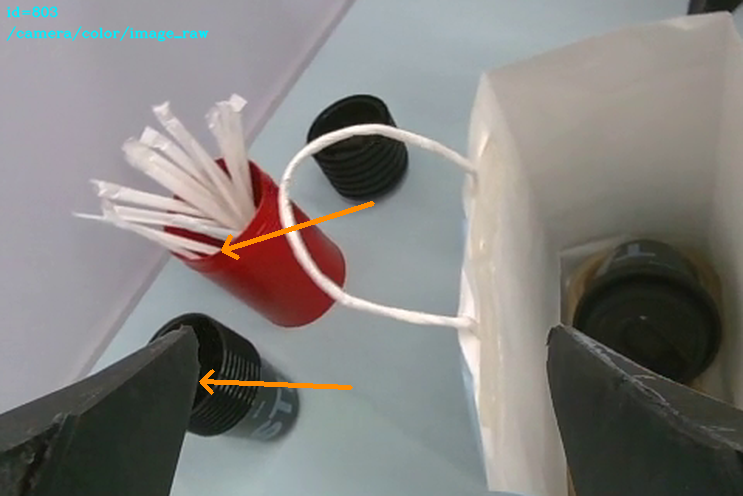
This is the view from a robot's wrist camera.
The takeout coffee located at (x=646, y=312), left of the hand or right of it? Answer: right
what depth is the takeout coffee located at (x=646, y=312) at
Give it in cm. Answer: 37.3 cm
